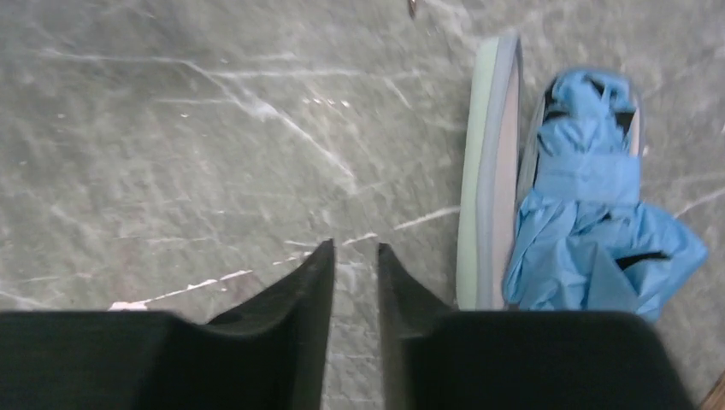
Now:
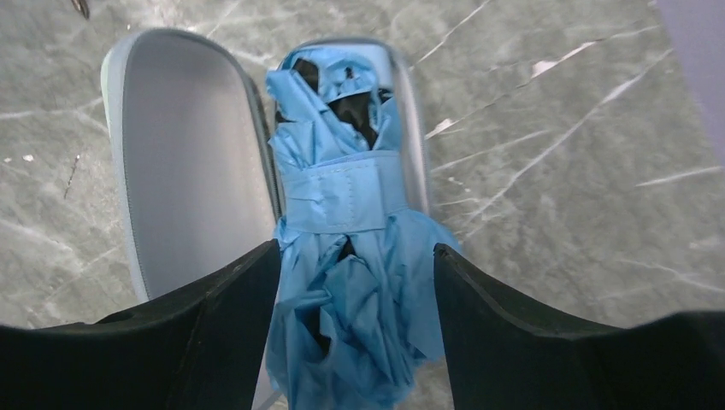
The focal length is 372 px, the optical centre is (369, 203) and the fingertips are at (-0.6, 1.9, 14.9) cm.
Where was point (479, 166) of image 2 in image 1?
[662, 191]
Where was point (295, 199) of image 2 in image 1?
[561, 174]
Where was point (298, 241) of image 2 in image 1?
[556, 204]
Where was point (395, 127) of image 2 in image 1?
[631, 142]
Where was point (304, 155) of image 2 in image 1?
[583, 143]
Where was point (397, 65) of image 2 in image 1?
[632, 98]
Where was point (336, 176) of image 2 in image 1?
[605, 164]
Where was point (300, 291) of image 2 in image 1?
[560, 240]
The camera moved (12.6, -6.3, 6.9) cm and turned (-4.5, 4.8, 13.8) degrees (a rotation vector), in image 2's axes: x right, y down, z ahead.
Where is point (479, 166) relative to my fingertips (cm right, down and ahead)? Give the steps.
Same point in image 1: (662, 191)
Lens distortion: small
Without the rotation = (662, 191) rotated by (4.5, -4.8, -13.8) degrees = (604, 101)
Parallax in x = 604 - 479 = 125 px
Pixels from centre = 604 - 369 = 235 px
Depth = (focal length * move right - pixels from centre * move ahead) / parallax = (372 * 12.6 - 235 * 6.9) / 125 = (4687.2 - 1621.5) / 125 = 3065.7 / 125 = 24.5 cm
Right of the camera = (x - centre x) * depth / focal length = (479 - 369) * 24.5 / 372 = 7.2 cm
Down from the camera = (y - centre y) * depth / focal length = (166 - 203) * 24.5 / 372 = -2.4 cm
Offset = (right, down, depth) - fingertips = (7.2, -2.4, 24.5) - (-0.6, 1.9, 14.9) = (7.8, -4.3, 9.6) cm
If I closed now, would that point be between the fingertips? no
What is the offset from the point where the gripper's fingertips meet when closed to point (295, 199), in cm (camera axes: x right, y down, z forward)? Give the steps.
Same point in image 1: (561, 174)
Lens distortion: small
Without the rotation = (561, 174) rotated by (4.5, -4.8, -13.8) degrees = (510, 106)
Parallax in x = 510 - 295 = 215 px
Pixels from centre = 510 - 369 = 141 px
Depth = (focal length * move right - pixels from centre * move ahead) / parallax = (372 * 12.6 - 141 * 6.9) / 215 = (4687.2 - 972.9) / 215 = 3714.3 / 215 = 17.3 cm
Right of the camera = (x - centre x) * depth / focal length = (295 - 369) * 17.3 / 372 = -3.4 cm
Down from the camera = (y - centre y) * depth / focal length = (199 - 203) * 17.3 / 372 = -0.2 cm
Offset = (right, down, depth) - fingertips = (-3.4, -0.2, 17.3) - (-0.6, 1.9, 14.9) = (-2.8, -2.1, 2.4) cm
If I closed now, would that point be between the fingertips? no
